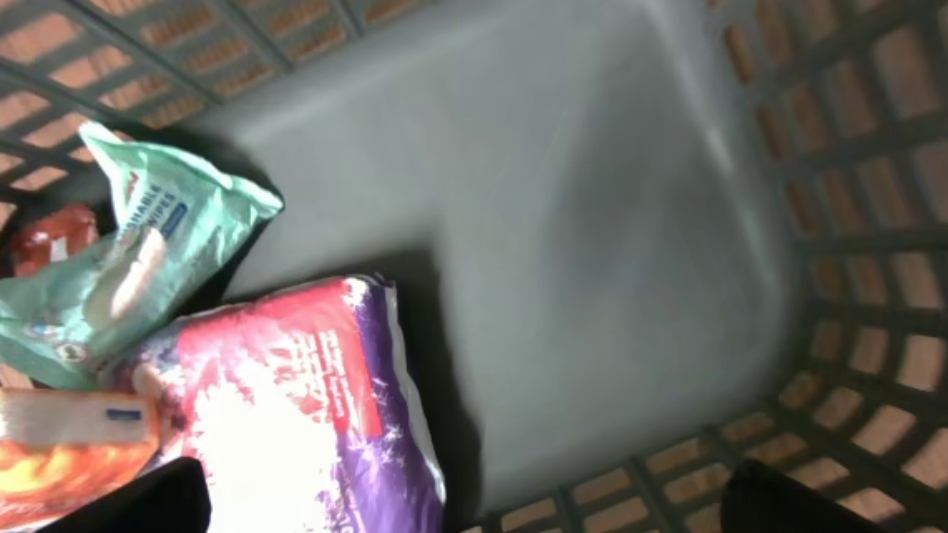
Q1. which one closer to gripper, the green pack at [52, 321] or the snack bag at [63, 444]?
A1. the snack bag

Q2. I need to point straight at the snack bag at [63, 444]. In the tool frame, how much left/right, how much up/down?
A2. left: 13.7 cm, then down: 5.4 cm

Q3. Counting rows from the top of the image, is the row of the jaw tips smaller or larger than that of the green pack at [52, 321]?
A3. larger

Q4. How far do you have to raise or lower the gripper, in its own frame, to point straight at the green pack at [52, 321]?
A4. down: 2.8 cm

